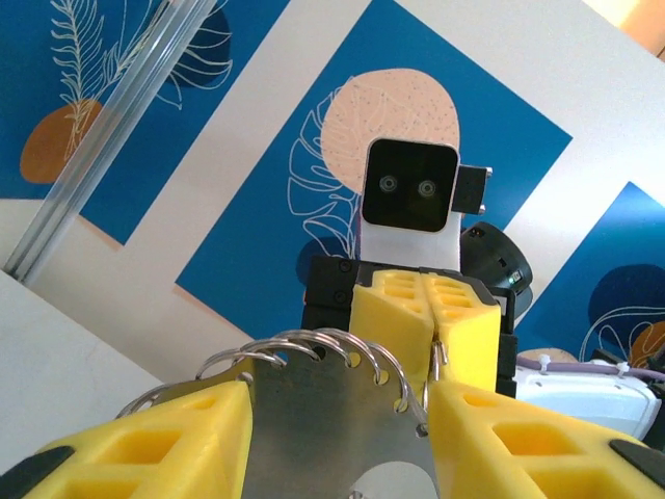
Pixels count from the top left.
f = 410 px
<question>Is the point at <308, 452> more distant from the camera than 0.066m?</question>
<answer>yes</answer>
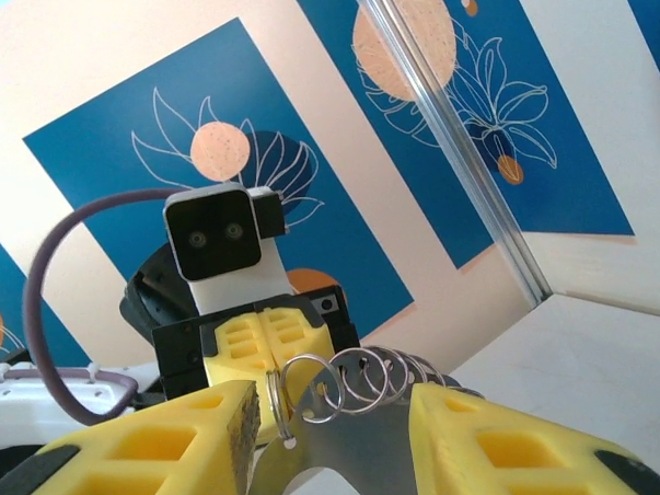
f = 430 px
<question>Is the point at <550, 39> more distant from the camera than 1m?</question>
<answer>no</answer>
